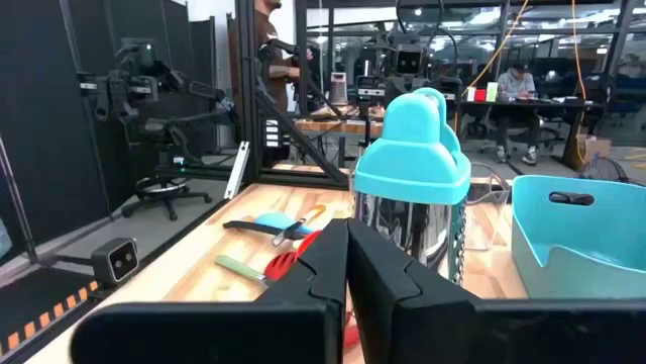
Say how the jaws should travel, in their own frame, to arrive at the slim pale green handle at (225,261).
15.3 cm to the left / 23.0 cm down / 31.7 cm forward.

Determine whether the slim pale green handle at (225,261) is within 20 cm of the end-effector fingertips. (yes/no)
No.

